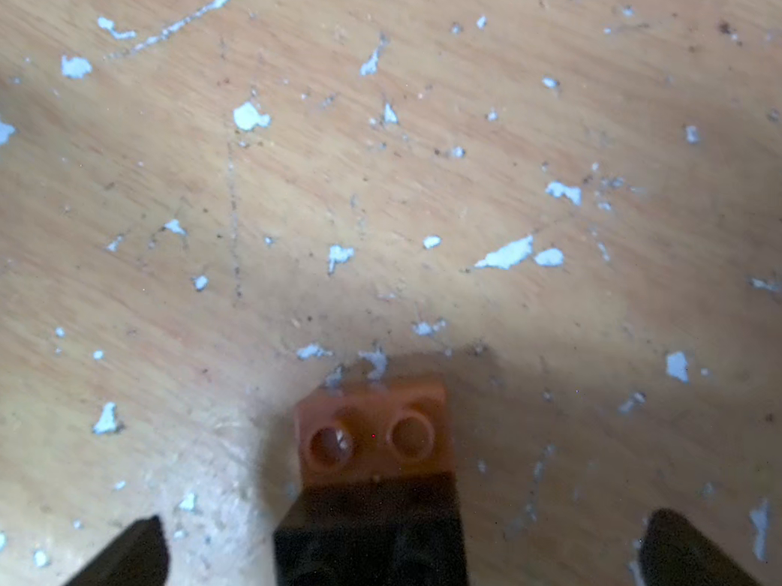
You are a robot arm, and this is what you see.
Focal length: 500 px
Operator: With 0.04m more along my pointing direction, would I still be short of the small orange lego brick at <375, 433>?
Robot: Nope.
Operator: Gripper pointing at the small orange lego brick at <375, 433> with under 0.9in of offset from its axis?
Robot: Yep.
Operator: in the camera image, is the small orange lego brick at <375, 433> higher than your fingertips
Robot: Yep.
